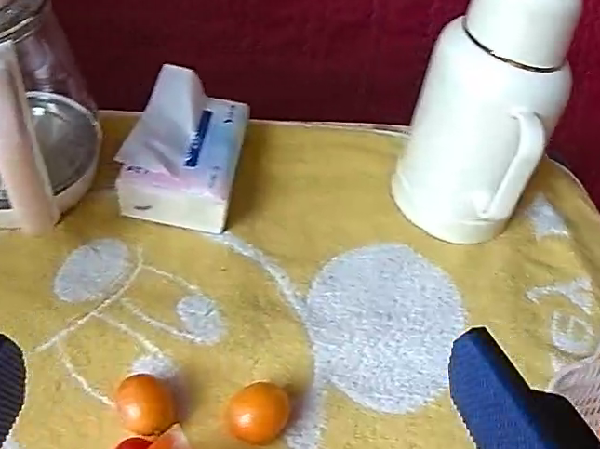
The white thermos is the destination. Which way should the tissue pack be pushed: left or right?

Right

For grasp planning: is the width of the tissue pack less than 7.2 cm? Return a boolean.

False

